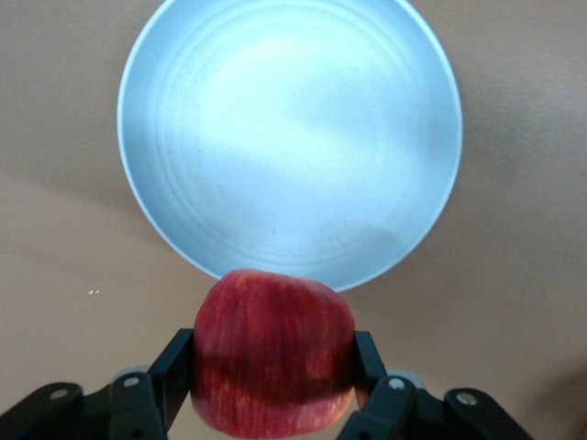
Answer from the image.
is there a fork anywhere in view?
No, there's no fork in view.
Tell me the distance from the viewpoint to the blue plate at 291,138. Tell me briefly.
225 millimetres from the camera.
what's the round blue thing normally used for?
It's normally used for holding or serving food.
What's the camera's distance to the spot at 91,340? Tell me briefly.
Somewhere near 329 millimetres.
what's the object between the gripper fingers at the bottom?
A red apple
